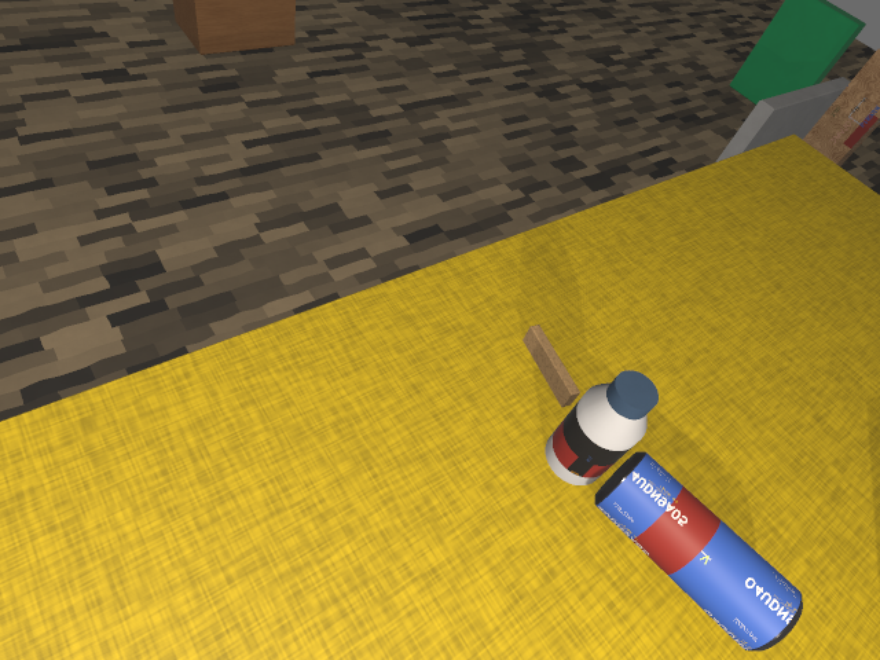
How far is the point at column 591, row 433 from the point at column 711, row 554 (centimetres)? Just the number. 11
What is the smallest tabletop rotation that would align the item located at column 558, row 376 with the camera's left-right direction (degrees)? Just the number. 67
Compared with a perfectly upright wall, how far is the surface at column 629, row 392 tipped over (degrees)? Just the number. 89
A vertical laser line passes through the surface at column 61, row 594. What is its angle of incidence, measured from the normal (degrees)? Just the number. 0
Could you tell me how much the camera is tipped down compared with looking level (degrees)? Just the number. 50
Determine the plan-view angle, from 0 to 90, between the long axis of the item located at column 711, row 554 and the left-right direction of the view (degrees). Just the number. 45
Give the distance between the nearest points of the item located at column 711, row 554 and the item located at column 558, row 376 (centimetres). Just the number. 6
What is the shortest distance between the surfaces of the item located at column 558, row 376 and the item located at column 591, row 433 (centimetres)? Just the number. 2
